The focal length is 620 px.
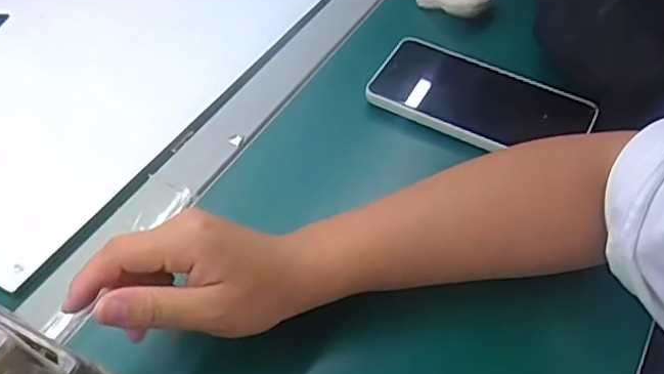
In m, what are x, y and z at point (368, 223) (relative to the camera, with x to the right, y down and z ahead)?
(0.021, 0.021, 0.357)

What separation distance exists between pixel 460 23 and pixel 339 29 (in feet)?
0.82

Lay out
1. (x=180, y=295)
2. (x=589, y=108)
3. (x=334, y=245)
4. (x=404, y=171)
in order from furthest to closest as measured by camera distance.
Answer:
1. (x=404, y=171)
2. (x=589, y=108)
3. (x=334, y=245)
4. (x=180, y=295)

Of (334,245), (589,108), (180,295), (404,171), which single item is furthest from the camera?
(404,171)

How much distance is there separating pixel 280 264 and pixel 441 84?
9.67 inches

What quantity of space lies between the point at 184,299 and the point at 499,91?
0.986 feet

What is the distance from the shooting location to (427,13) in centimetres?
55.5

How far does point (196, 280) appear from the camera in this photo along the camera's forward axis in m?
0.31

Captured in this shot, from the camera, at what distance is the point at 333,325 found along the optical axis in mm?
372

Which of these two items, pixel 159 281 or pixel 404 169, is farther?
pixel 404 169

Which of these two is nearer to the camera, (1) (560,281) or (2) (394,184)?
(1) (560,281)

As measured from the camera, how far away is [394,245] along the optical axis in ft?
1.16

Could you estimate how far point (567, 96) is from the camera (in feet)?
1.56

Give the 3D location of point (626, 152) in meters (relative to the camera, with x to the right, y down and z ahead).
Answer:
(0.160, -0.019, 0.332)

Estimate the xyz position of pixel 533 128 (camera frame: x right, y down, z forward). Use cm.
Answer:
(15.1, -4.4, 46.3)

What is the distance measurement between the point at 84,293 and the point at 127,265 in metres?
0.03

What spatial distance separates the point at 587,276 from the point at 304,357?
177 mm

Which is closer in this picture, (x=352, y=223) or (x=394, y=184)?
(x=352, y=223)

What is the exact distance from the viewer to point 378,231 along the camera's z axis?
0.35m

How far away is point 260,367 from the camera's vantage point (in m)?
0.36

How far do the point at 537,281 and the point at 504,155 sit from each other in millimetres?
80

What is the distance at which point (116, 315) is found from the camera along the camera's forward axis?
30.0cm

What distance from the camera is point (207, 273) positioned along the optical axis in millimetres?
314
